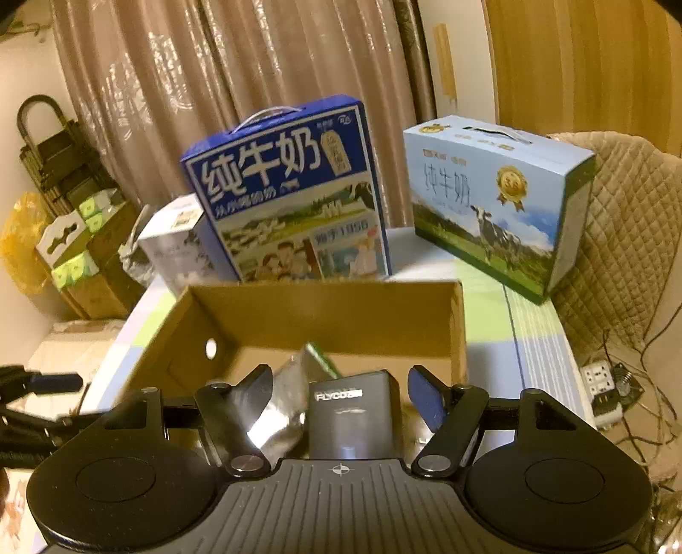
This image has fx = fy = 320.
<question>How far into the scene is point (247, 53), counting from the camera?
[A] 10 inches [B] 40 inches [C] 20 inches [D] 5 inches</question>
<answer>[B] 40 inches</answer>
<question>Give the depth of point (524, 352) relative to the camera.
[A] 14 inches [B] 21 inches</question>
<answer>[A] 14 inches</answer>
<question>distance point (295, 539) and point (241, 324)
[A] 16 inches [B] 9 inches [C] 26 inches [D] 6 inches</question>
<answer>[A] 16 inches</answer>
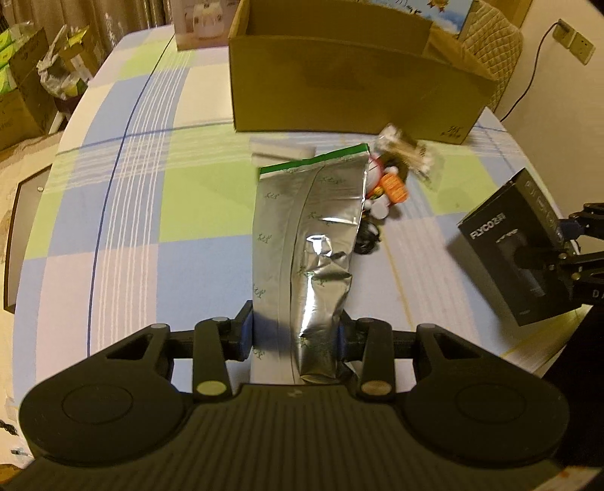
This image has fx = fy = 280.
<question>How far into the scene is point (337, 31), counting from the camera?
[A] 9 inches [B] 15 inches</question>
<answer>[B] 15 inches</answer>
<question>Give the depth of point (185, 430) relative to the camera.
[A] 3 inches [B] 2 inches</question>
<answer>[B] 2 inches</answer>
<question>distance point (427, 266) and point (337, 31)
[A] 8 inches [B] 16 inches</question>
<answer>[B] 16 inches</answer>
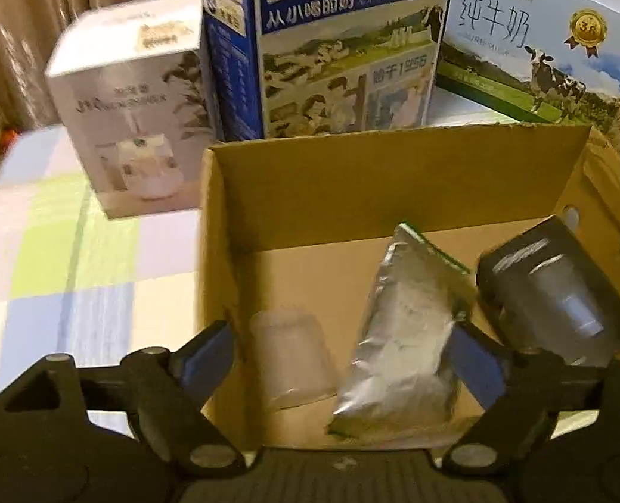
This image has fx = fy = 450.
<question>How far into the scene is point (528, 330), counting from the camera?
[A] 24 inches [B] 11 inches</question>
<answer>[B] 11 inches</answer>
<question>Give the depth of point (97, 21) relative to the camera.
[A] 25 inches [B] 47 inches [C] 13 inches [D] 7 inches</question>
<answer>[C] 13 inches</answer>
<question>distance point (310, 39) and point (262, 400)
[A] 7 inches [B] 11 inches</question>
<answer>[B] 11 inches</answer>
